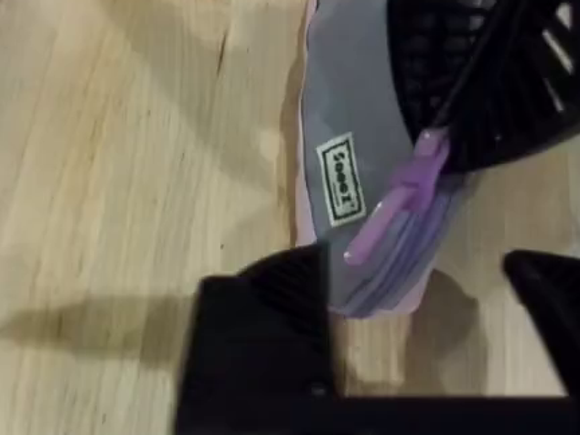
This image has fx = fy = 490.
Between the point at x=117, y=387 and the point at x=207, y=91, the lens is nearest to the point at x=117, y=387.
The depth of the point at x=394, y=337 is 26.5 centimetres.
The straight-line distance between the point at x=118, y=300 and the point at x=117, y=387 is 4.2 centimetres.
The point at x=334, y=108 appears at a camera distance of 22.7 centimetres.
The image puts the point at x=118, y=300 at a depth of 25.0 centimetres.
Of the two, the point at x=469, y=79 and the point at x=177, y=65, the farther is the point at x=177, y=65.
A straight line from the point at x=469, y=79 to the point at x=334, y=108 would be 8.6 centimetres long.
